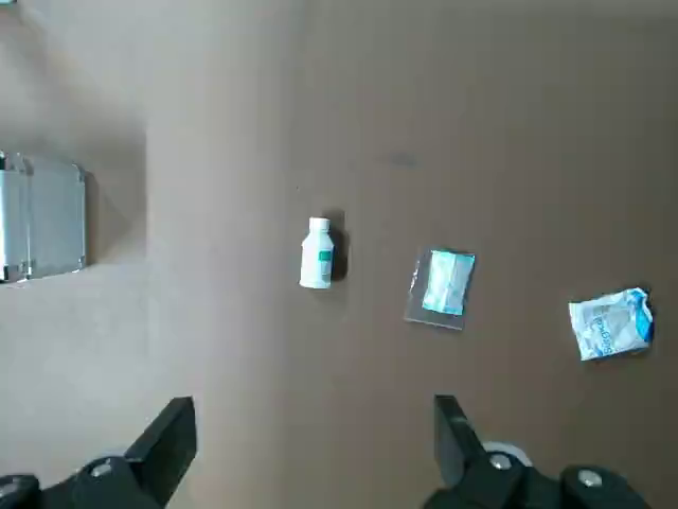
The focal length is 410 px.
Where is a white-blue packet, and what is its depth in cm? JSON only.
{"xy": [610, 323], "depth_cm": 60.5}
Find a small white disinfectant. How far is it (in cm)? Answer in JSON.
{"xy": [316, 246], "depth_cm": 58.5}
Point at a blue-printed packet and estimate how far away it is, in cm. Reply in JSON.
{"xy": [441, 278], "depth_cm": 61.8}
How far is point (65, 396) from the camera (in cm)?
65.7
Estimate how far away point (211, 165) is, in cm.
61.5
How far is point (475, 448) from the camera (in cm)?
10.6
